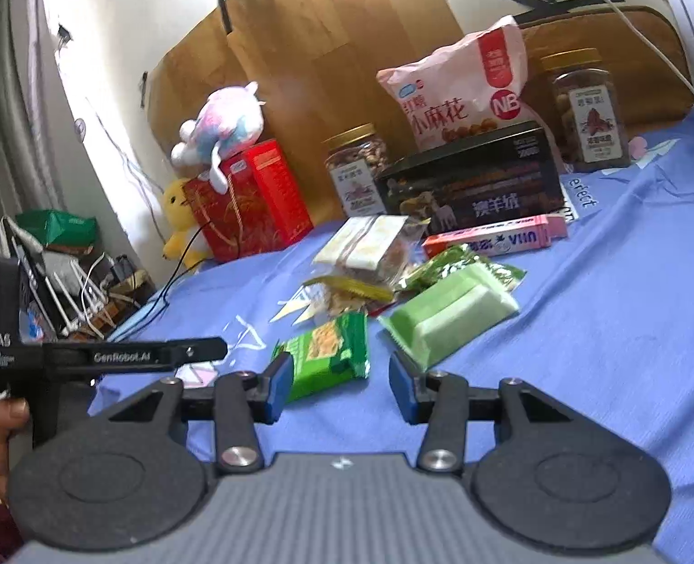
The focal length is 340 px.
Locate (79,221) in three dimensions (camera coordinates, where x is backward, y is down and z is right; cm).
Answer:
(-75.3, -17.7, -78.7)

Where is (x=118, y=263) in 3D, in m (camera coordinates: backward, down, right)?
(-0.789, -0.051, -0.640)

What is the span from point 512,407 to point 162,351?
0.621 ft

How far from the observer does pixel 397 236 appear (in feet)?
0.97

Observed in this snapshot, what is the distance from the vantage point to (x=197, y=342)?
0.704 ft

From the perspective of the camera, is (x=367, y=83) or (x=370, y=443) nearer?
(x=370, y=443)

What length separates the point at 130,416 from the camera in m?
0.07

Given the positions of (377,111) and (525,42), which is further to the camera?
(377,111)

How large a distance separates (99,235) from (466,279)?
1.05 meters

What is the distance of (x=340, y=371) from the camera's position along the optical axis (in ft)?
0.70

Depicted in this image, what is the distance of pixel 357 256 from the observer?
0.28 metres

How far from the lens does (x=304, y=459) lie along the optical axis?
0.175ft

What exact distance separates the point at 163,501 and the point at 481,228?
0.985 feet

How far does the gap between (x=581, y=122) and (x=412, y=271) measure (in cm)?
31.6

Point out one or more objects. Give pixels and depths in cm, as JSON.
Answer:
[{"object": "pale green wrapped bar", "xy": [449, 317], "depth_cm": 19.9}, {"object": "green cracker packet", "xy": [330, 349], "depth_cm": 22.7}]

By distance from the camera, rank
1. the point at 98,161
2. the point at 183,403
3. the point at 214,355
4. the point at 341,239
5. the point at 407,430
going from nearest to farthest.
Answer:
the point at 183,403 → the point at 407,430 → the point at 214,355 → the point at 341,239 → the point at 98,161

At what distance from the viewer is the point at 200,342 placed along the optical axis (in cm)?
21.6

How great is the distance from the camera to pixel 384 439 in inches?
6.55
